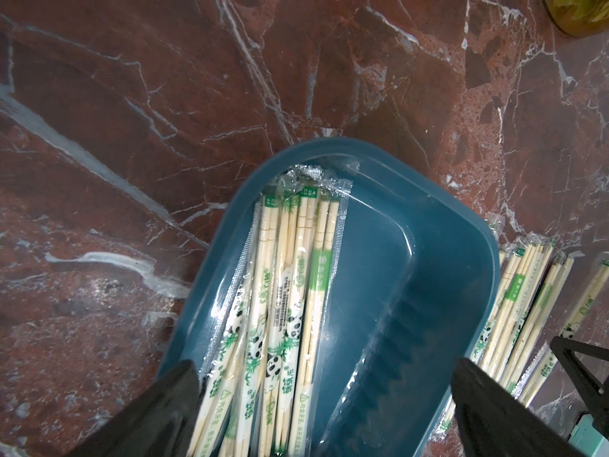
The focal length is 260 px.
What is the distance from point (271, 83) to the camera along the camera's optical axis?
0.479 ft

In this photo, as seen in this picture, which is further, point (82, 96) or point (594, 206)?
point (594, 206)

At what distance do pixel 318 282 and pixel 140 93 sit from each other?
13.5cm

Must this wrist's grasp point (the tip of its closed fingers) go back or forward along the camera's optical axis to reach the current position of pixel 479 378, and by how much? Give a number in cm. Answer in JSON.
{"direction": "back", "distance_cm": 2.0}

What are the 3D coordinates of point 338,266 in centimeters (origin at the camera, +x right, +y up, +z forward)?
(2.5, -2.6, 18.3)

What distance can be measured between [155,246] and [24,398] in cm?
10.1

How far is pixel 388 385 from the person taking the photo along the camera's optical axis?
0.625ft

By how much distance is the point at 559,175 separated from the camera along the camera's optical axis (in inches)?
9.33

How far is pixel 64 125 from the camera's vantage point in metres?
0.127

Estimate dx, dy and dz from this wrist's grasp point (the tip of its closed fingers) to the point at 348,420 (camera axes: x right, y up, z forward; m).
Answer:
(0.029, -0.098, 0.114)

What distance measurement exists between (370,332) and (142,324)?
0.517ft

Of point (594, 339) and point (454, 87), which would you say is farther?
point (594, 339)

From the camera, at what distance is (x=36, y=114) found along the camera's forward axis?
0.404 feet

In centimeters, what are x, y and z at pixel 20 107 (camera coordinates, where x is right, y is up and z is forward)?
(-12.3, 5.0, 12.1)

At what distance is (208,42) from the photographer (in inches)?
5.25

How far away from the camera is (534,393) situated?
31.6cm

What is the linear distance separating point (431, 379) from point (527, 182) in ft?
0.638

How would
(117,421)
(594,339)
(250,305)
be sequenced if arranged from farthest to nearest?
(594,339)
(250,305)
(117,421)

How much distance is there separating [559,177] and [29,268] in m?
0.409

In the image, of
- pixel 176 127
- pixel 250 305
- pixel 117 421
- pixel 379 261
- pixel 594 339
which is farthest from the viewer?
pixel 594 339

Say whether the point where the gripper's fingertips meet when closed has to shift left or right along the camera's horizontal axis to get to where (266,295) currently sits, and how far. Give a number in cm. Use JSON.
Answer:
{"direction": "left", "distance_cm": 3.0}

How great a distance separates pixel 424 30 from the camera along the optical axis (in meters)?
0.163

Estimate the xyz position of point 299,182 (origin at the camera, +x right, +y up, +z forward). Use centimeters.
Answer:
(-0.2, 2.4, 14.5)

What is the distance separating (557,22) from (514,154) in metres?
0.097

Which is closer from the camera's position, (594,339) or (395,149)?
(395,149)

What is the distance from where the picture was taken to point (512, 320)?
262 millimetres

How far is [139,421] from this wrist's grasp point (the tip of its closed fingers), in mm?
56
